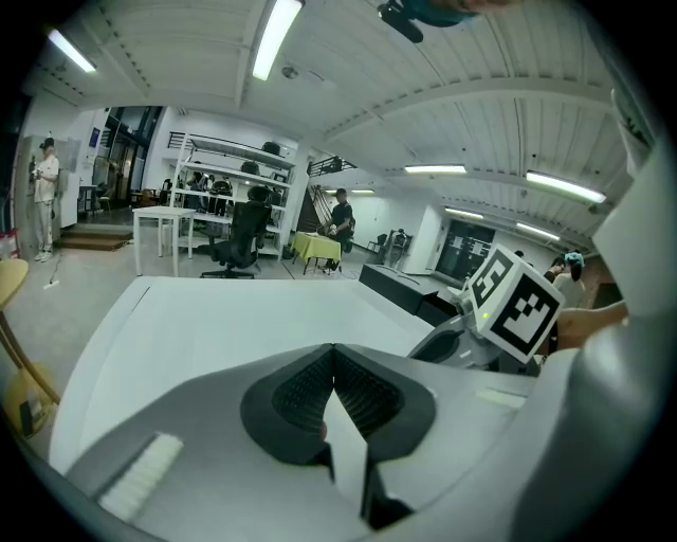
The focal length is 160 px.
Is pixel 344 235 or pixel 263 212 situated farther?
pixel 344 235

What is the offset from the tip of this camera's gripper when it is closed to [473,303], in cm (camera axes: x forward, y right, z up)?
(2.9, 14.3, 1.6)

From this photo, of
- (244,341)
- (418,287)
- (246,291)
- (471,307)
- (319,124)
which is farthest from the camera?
(319,124)

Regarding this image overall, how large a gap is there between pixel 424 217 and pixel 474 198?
5.196ft

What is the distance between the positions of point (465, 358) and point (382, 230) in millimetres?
5592

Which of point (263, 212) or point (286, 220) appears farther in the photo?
point (286, 220)

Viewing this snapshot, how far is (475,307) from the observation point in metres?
0.131

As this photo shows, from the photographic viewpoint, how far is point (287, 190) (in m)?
2.897

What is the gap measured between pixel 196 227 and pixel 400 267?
542.7 centimetres

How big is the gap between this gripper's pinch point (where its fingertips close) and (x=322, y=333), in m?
0.178

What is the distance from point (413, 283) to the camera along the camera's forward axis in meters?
0.490

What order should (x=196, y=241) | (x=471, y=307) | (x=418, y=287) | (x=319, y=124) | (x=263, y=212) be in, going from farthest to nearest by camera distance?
(x=319, y=124), (x=196, y=241), (x=263, y=212), (x=418, y=287), (x=471, y=307)

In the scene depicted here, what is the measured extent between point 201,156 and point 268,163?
499.6 centimetres

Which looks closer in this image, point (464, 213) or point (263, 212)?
point (263, 212)

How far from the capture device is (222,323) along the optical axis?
220 mm

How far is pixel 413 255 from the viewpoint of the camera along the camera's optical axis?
4.731m

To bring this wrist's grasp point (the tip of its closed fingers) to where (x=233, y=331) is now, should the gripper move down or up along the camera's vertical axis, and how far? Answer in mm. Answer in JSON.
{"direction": "down", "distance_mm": 44}

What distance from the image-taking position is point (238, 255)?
1.422 meters

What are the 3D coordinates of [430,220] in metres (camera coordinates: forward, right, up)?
(4.550, 3.078, 1.550)

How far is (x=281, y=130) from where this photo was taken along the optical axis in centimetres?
259.7

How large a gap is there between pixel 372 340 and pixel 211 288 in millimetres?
349

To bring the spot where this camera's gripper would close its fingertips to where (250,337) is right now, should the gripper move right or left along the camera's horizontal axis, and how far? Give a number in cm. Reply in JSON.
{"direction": "left", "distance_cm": 13.5}

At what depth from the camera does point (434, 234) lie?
4.965 meters

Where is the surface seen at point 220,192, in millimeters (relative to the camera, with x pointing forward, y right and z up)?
(2093, -1804, 1230)

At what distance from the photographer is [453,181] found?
10.257 feet

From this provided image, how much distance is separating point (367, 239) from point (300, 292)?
5.610 m

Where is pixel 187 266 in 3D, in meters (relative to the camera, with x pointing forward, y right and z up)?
(1.742, -2.000, 0.039)
